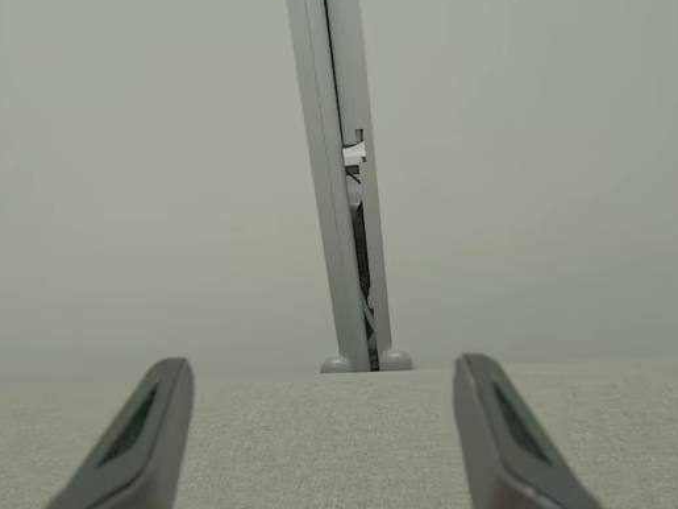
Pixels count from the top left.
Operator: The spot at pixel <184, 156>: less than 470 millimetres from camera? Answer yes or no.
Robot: no
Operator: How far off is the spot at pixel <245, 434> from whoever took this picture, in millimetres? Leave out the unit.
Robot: 415
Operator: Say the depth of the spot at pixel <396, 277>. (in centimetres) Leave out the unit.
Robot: 75.5
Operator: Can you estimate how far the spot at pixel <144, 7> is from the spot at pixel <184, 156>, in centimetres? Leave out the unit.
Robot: 15.7
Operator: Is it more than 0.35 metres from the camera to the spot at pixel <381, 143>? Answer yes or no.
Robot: yes
